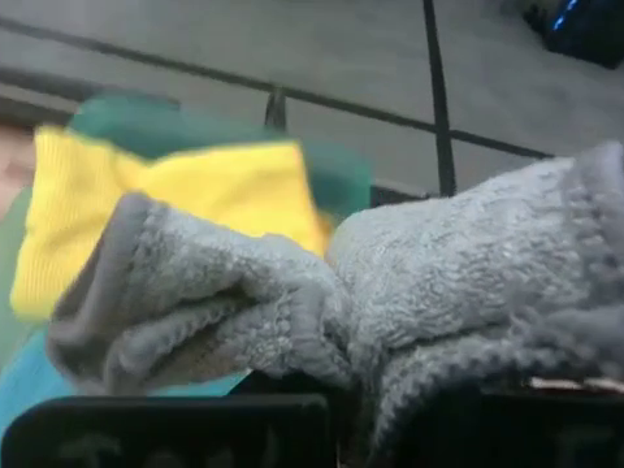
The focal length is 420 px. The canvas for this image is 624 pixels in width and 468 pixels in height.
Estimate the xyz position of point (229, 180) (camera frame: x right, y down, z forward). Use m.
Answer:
(-0.048, -0.031, 0.242)

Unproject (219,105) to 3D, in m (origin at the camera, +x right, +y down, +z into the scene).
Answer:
(-0.394, -0.540, 1.762)

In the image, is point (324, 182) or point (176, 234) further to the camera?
point (324, 182)

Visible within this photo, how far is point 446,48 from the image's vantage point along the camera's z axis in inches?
95.48

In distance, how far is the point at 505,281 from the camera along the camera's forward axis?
0.077 metres

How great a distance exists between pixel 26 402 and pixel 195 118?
18.5 centimetres

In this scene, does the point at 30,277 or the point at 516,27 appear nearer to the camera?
the point at 30,277

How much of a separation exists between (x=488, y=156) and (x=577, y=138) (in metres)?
0.617

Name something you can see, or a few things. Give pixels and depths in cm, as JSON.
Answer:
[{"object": "pale grey towel", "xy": [397, 306], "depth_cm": 8.2}]

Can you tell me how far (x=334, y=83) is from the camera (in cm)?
201.5

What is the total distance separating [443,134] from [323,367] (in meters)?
1.982

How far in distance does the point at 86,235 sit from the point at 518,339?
187 millimetres

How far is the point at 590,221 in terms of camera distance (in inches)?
3.06

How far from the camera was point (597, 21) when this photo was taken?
98.47 inches

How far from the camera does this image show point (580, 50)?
8.639 ft

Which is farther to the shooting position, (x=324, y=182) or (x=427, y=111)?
(x=427, y=111)

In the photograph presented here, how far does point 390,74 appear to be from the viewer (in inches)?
84.89

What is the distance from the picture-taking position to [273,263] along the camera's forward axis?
93 millimetres
